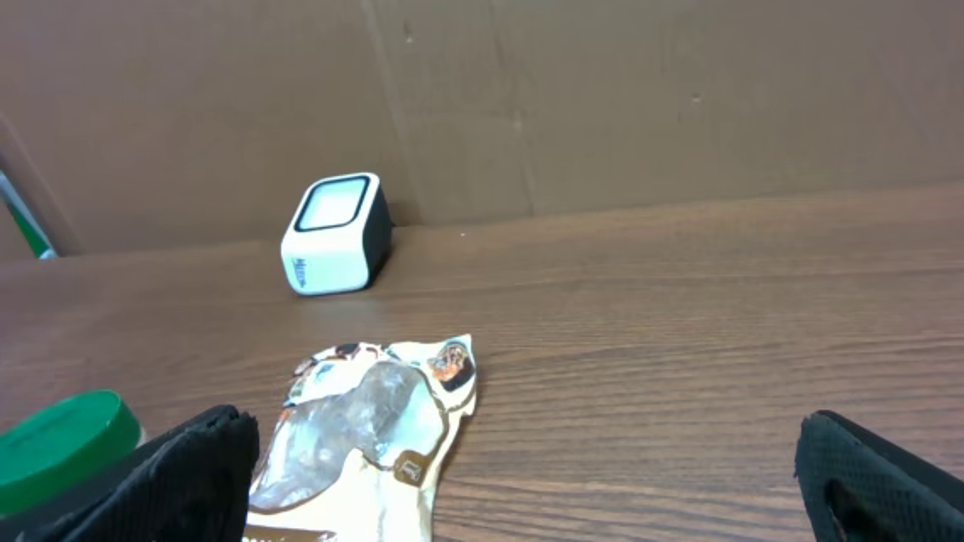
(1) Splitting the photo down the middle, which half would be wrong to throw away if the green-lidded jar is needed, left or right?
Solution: left
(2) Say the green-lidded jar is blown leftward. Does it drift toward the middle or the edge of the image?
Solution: the edge
